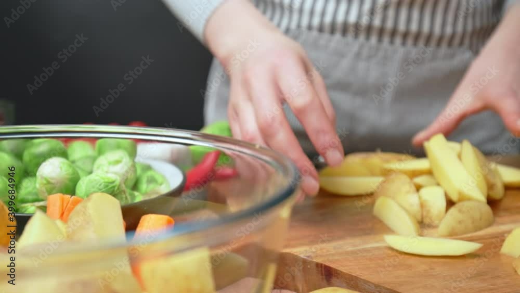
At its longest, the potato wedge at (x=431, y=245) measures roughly 7.8 cm.
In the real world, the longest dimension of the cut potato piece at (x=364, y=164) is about 9.5 cm.
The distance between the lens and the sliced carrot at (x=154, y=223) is 58.1 cm.
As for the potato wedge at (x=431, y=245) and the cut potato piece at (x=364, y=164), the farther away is the cut potato piece.
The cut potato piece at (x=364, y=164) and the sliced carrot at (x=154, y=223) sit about 37.7 cm from each other.
